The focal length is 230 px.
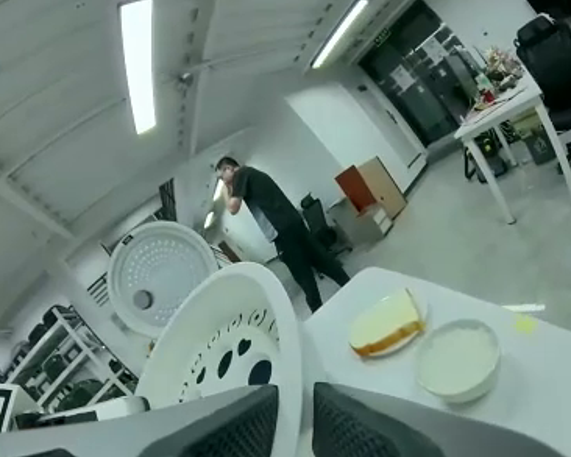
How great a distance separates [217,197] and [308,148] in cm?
258.6

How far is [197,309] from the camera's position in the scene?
194 mm

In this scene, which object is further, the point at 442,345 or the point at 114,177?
the point at 114,177

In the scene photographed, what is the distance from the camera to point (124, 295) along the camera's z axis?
0.466 m

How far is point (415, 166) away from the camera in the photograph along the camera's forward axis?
12.830 ft

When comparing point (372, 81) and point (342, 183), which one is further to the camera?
point (372, 81)

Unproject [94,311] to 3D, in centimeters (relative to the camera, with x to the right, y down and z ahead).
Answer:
(-236.3, 92.0, 233.7)

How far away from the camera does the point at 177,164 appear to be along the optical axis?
329.5 centimetres

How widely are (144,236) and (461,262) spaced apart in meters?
1.833

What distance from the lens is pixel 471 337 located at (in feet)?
0.651

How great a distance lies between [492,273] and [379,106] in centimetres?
388.5

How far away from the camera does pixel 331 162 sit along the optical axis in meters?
3.307

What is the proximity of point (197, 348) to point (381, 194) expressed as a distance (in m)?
3.275

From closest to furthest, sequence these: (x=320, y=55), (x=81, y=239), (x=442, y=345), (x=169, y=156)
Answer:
1. (x=442, y=345)
2. (x=81, y=239)
3. (x=320, y=55)
4. (x=169, y=156)

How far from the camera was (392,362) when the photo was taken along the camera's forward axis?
0.296 m

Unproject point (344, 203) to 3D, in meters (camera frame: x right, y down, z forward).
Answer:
(0.804, -0.357, 3.223)

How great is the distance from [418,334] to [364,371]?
106 millimetres

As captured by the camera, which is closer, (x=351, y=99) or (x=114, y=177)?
(x=114, y=177)

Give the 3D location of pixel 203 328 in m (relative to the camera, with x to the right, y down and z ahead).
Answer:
(-0.073, 0.086, 0.190)

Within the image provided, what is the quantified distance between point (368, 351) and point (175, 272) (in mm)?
434

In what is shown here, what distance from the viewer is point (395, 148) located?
149.75 inches

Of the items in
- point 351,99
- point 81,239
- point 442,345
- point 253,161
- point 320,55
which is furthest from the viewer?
point 253,161

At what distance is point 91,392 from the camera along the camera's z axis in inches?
67.82
